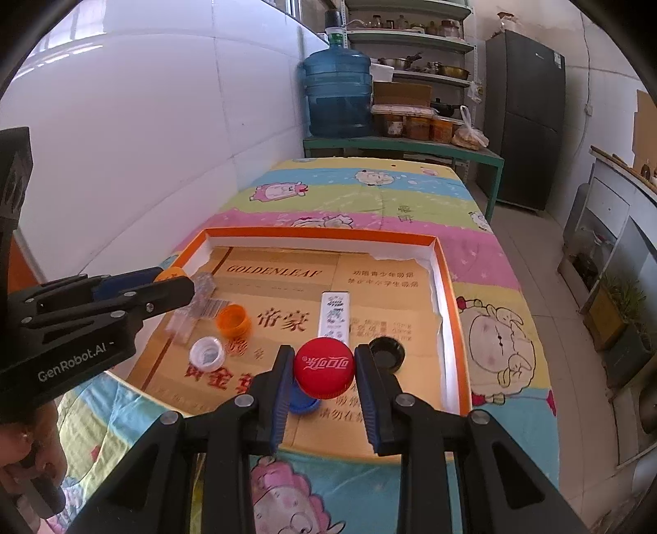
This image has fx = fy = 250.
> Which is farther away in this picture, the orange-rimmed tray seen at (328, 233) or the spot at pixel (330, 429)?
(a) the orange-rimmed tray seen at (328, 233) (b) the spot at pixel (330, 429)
a
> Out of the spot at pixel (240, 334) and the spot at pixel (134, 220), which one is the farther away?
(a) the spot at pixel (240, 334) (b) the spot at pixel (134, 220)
b
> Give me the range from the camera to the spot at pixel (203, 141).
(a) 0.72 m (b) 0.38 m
b
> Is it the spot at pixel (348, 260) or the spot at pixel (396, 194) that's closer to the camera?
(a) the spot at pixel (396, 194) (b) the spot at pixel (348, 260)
b
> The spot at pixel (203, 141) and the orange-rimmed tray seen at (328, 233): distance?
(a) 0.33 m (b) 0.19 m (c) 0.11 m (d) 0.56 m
a
